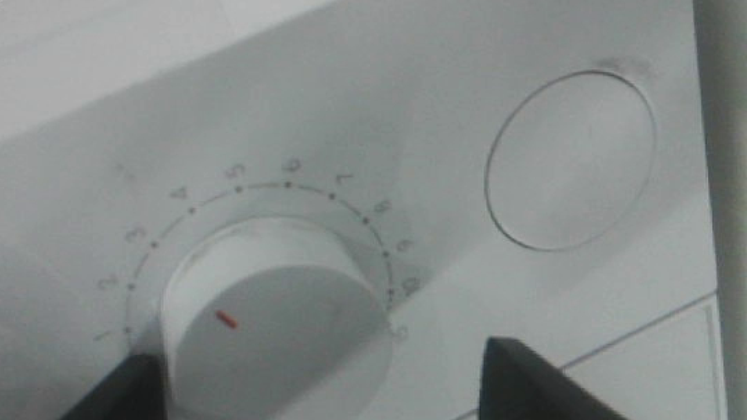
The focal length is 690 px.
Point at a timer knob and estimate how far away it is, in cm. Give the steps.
Pixel: (276, 347)
Endpoints: (161, 350), (387, 314)
Apparent size = √((387 − 161)² + (350 − 314)²) = 229 px
Physical size ≈ 3.6 cm
Depth = focal length × physical size ÷ apparent size = 690 × 3.6 ÷ 229 = 10.8 cm
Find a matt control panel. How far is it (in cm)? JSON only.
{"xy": [442, 90], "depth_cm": 11.6}
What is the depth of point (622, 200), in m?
0.134
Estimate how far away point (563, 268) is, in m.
0.137
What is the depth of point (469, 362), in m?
0.139
